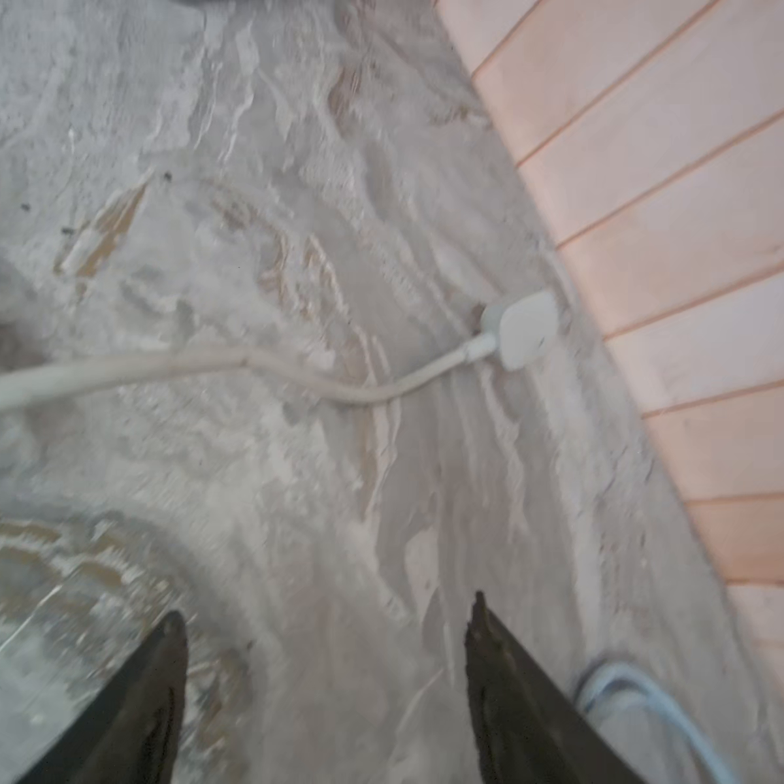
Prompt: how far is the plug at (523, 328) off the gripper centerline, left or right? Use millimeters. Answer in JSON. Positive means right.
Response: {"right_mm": 108}

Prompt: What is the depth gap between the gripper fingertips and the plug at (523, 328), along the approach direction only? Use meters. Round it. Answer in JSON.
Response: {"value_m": 0.17}

